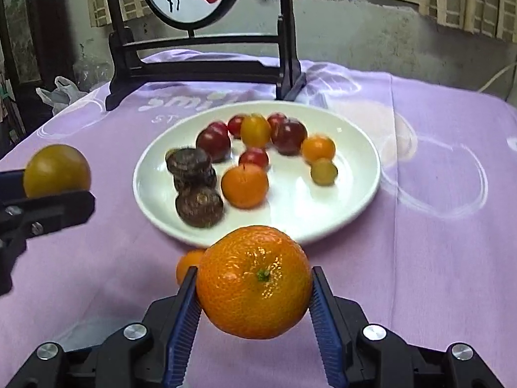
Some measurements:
**Question:** is a 19mm opening between the fingers wide enough for the tangerine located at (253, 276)?
**Answer:** no

**Question:** Does the white plate located at (305, 209) lie closer to the camera than the tangerine, or farther from it?
**Answer:** farther

**Question:** is the tangerine down or up from the white plate located at (305, 209) in the photo? one word answer
**Answer:** down

